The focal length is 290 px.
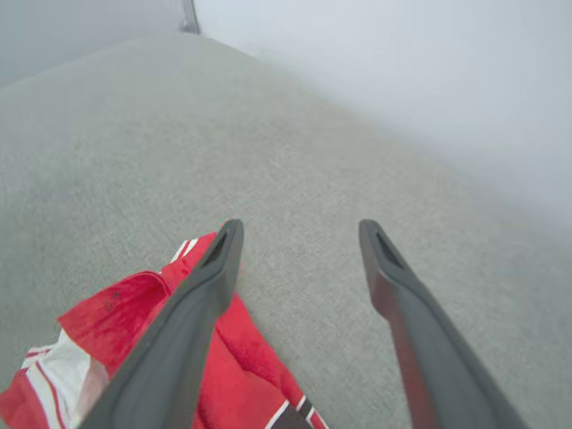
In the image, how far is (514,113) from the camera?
1.293 ft

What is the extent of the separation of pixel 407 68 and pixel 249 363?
50.3cm

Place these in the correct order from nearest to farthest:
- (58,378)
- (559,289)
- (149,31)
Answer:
(58,378) → (559,289) → (149,31)

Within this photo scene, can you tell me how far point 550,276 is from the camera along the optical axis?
0.266 meters

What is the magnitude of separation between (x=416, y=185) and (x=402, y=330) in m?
0.294

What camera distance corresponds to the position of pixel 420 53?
0.448 m

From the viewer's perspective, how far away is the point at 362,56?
52.7cm

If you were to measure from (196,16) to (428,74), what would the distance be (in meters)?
0.768

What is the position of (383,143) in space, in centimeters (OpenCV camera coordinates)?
(12.9, -9.5, 38.0)

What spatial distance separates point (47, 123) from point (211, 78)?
22.8cm

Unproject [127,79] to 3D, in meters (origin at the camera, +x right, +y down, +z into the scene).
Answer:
(-0.242, -0.207, 0.443)

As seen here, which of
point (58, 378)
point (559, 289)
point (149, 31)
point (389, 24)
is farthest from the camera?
point (149, 31)

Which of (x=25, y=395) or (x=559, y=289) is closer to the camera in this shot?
(x=25, y=395)

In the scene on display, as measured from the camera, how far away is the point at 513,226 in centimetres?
30.6

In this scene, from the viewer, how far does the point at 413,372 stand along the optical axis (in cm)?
6.3

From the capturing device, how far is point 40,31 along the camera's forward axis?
670 mm

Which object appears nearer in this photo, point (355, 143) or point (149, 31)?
point (355, 143)

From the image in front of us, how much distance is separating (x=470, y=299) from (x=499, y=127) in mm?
313

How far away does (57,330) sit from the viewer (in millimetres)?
231

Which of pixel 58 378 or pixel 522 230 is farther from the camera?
pixel 522 230

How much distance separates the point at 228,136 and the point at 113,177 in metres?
0.137

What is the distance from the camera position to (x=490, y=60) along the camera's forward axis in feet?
1.261

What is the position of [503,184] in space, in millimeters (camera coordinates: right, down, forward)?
(354, -49, 453)
